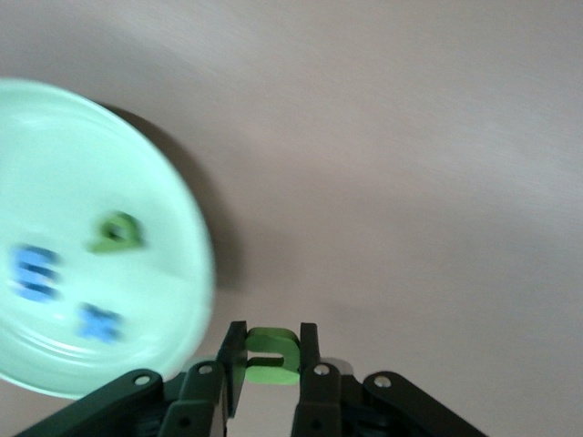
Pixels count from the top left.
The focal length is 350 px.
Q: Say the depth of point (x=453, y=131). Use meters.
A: 0.195 meters
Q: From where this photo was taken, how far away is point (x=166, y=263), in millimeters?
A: 226 millimeters
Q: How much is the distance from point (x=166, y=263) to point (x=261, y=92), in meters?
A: 0.121 meters
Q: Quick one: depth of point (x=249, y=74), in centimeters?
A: 19.5 centimeters
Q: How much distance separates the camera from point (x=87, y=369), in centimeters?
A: 24.5 centimeters
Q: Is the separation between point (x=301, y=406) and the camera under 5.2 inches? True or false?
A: true
